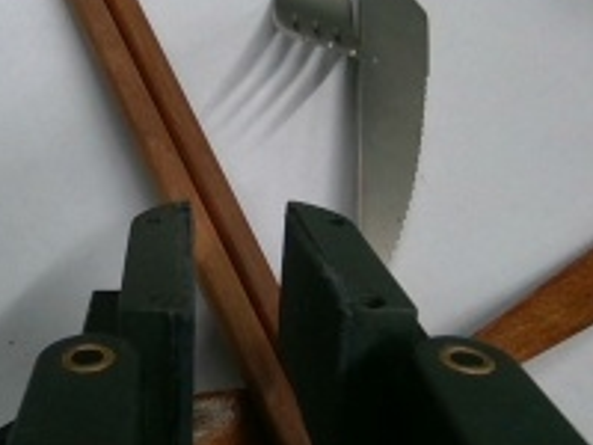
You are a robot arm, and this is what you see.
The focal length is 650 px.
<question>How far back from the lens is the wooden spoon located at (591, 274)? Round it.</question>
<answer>Its depth is about 17 cm.</answer>
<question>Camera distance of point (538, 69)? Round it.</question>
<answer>I'd estimate 21 cm.</answer>
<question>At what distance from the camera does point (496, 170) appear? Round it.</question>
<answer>Maybe 18 cm.</answer>
